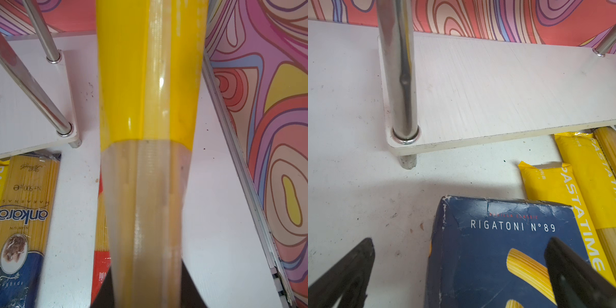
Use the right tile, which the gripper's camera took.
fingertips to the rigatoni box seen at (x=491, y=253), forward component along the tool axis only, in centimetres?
3.2 centimetres
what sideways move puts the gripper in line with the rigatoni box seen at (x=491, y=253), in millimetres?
29 millimetres right
